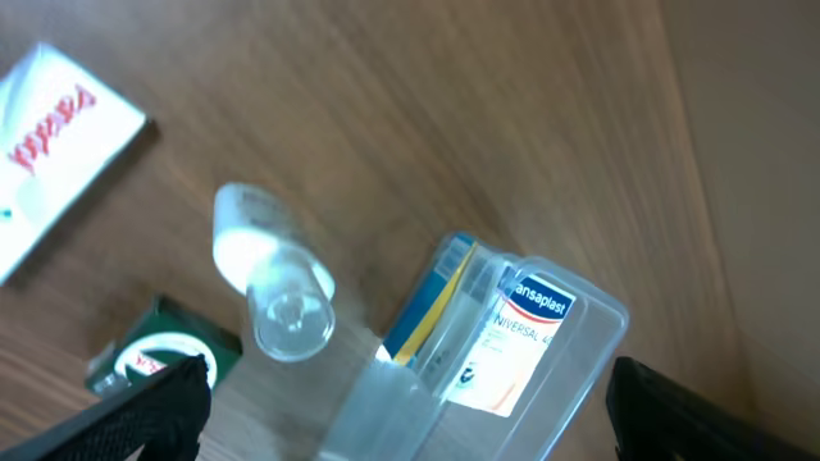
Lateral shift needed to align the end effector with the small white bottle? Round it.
6cm left
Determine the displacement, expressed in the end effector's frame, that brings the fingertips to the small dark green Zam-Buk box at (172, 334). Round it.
14cm left; 9cm down; 12cm forward
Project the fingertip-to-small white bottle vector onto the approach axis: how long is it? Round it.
8cm
